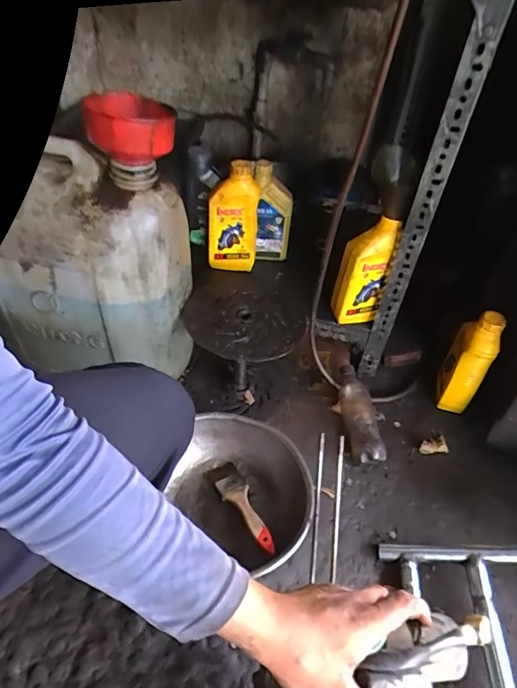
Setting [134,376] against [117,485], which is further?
[134,376]

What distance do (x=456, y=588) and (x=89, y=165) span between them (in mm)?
814

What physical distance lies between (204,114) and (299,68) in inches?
11.70

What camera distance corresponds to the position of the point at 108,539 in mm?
321

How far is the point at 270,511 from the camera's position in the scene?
75.6 cm

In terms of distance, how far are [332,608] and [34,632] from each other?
466mm

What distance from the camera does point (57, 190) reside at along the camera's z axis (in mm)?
620

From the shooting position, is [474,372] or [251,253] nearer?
[474,372]

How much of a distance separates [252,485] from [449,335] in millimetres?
896

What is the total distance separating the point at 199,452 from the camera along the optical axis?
31.07 inches

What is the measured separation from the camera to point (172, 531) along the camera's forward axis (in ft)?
1.121

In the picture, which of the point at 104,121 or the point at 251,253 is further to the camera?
the point at 251,253

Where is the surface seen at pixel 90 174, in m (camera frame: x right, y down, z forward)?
(-0.235, -0.238, 0.620)

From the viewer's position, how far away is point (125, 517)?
12.81 inches

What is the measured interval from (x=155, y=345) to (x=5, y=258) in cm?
26.2

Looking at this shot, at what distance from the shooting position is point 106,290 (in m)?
0.667

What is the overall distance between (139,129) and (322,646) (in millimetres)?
572

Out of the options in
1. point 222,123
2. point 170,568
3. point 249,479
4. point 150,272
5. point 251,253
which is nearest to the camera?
point 170,568

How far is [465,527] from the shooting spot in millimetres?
762

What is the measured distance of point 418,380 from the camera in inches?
37.55

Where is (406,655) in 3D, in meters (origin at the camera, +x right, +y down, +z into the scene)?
(0.117, 0.248, 0.351)

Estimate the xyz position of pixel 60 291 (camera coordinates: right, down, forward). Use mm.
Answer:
(-305, -81, 679)

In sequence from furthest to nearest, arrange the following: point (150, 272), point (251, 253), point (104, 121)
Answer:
point (251, 253) > point (150, 272) > point (104, 121)
